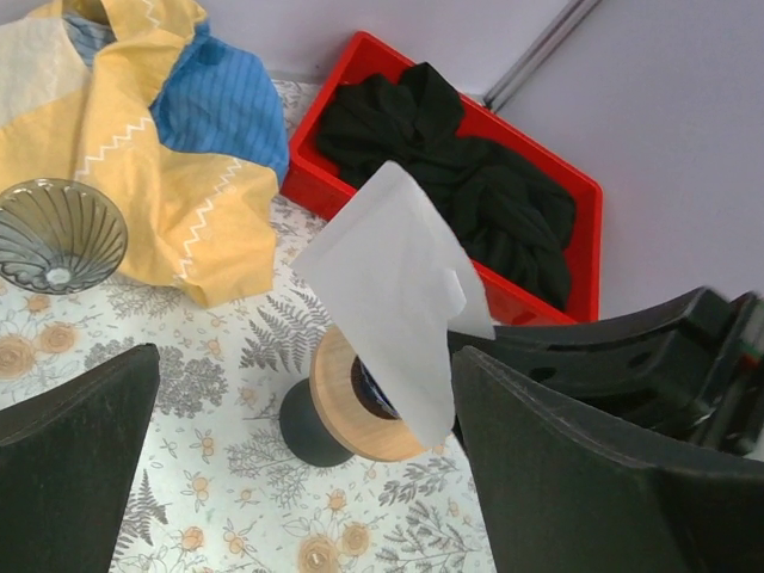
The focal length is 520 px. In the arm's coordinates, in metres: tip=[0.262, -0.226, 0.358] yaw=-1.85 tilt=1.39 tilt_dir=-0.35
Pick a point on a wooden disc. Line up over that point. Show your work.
Wooden disc: pixel (380, 438)
Where the gripper would land: (153, 496)
Error right in the image ≈ 0.141 m
Error up in the image ≈ 0.032 m
Image right, in the arm's axes = (cos(yaw), sin(yaw)) = (cos(-1.85), sin(-1.85)) = (-0.276, -0.961)
Image up, in the arm's axes = (-sin(yaw), cos(yaw)) = (0.961, -0.276)
Move = error right × image right + error up × image up = 0.141 × (-0.276, -0.961) + 0.032 × (0.961, -0.276) = (-0.008, -0.144) m
New position = tip + move = (0.262, -0.226) + (-0.008, -0.144) = (0.254, -0.370) m
Distance to move = √((-0.008)² + (-0.144)²) = 0.144 m
Lined up to begin with (within 0.02 m)? 0.144 ≥ 0.02, so no
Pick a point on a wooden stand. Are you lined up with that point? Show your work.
Wooden stand: pixel (331, 429)
Where the gripper would land: (153, 496)
Error right in the image ≈ 0.103 m
Error up in the image ≈ 0.036 m
Image right, in the arm's axes = (cos(yaw), sin(yaw)) = (cos(-1.85), sin(-1.85)) = (-0.276, -0.961)
Image up, in the arm's axes = (-sin(yaw), cos(yaw)) = (0.961, -0.276)
Move = error right × image right + error up × image up = 0.103 × (-0.276, -0.961) + 0.036 × (0.961, -0.276) = (0.006, -0.109) m
New position = tip + move = (0.262, -0.226) + (0.006, -0.109) = (0.268, -0.335) m
Distance to move = √(0.006² + (-0.109)²) = 0.109 m
Lined up (within 0.02 m)? 0.109 ≥ 0.02, so no
